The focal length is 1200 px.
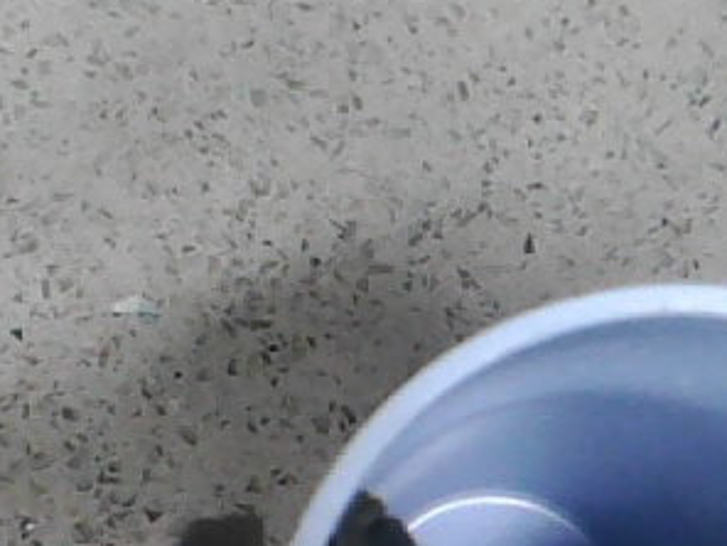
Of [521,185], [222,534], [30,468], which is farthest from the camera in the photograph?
[521,185]

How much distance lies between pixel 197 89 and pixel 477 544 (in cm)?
9.6

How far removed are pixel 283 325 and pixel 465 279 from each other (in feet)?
0.11

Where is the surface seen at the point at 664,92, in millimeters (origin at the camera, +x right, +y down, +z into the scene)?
(56, -33, 230)

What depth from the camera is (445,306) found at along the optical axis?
217 millimetres

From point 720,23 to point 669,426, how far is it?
0.11 metres

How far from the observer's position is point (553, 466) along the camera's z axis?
17.3 centimetres

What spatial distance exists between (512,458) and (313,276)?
0.191 feet

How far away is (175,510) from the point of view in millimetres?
204

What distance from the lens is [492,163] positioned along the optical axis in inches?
8.81

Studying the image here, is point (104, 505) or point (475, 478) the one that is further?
point (104, 505)

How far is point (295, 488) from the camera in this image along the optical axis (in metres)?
0.21

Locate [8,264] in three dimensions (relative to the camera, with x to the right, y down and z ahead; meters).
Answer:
(-0.063, -0.002, 0.210)

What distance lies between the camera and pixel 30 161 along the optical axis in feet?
0.70

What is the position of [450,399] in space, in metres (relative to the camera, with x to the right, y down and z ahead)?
(0.009, 0.013, 0.124)

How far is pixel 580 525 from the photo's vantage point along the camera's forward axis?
0.18 m

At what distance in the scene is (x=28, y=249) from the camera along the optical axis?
211 mm

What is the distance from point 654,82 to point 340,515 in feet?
0.48

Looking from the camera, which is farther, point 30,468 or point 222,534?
point 30,468

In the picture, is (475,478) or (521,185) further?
(521,185)

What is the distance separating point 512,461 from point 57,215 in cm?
9.3

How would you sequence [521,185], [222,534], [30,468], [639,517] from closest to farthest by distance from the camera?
[222,534] → [639,517] → [30,468] → [521,185]

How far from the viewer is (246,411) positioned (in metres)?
0.21
